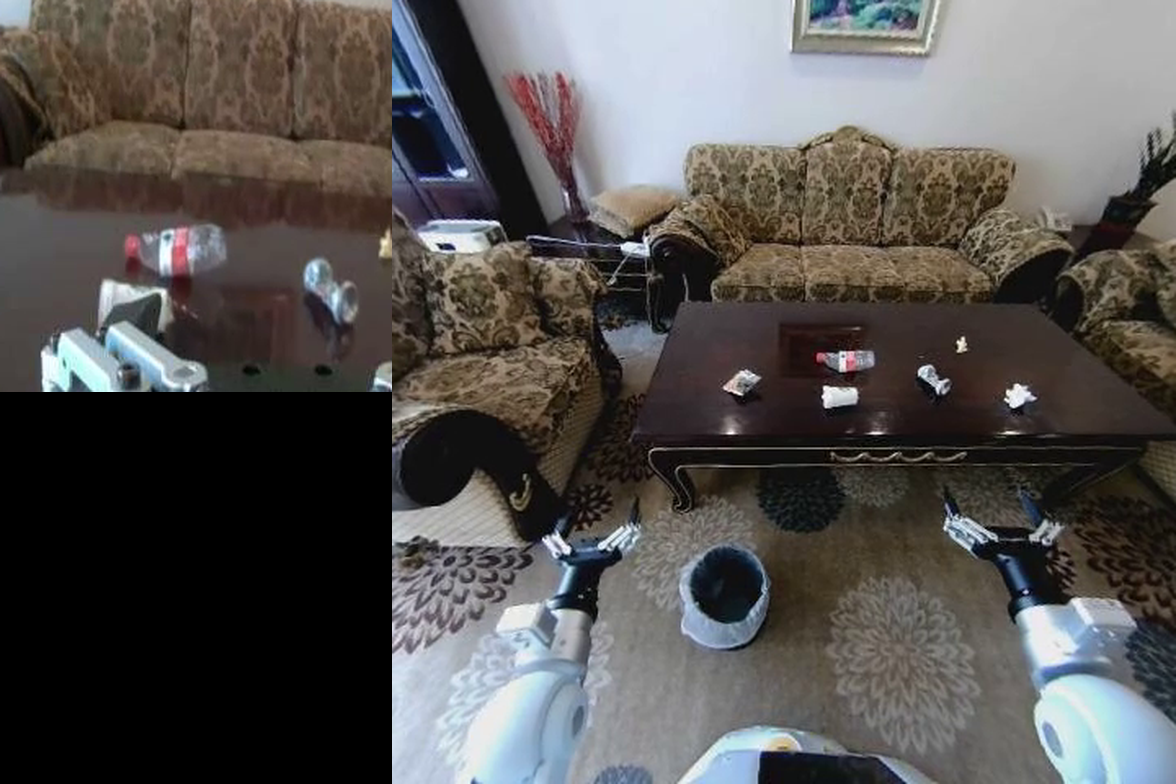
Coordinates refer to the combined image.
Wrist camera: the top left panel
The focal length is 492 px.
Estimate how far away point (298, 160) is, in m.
2.001
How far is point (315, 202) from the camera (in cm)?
142.5
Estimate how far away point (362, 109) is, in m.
2.437
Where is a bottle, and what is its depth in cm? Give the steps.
Position in the image: (174, 249)
Endpoints: (127, 260), (225, 245)
Span in the image = sqrt((225 - 127)^2 + (260 - 245)^2) = 99 px
Real span: about 20.5 cm
Distance = focal length * real span / span in the image = 492 * 20.5 / 99 = 101.9 cm
